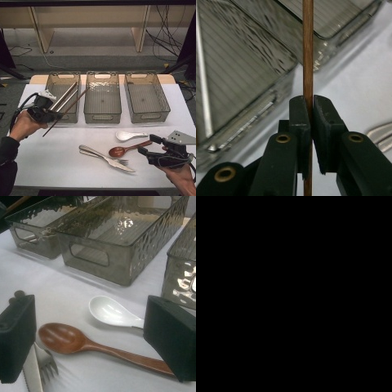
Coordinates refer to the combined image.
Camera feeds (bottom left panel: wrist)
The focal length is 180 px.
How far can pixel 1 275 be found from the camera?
0.367m

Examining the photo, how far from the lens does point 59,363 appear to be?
0.216 metres

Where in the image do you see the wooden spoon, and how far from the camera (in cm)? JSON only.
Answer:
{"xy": [64, 339], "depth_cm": 22.0}

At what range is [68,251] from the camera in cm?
33.1

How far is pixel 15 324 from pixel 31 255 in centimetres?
38.5

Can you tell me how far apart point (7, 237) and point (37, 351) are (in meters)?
0.422

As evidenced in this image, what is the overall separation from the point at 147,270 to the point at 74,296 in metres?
0.140

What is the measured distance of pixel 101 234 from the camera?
1.465 ft

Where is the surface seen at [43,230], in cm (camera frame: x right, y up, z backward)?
(-10.8, 12.6, -34.2)

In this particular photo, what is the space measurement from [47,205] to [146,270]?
354 millimetres

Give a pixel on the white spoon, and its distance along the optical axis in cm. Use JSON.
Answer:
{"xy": [109, 312], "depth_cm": 25.3}

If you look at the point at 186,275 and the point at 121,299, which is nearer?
the point at 186,275

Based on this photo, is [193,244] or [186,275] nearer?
[186,275]

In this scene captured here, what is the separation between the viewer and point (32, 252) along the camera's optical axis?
417mm

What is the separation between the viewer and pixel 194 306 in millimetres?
252

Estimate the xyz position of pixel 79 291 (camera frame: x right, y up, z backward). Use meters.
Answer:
(-0.032, 0.004, -0.307)

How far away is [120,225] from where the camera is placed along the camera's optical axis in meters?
0.476

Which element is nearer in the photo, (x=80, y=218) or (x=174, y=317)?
(x=174, y=317)

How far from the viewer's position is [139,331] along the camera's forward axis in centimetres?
24.2
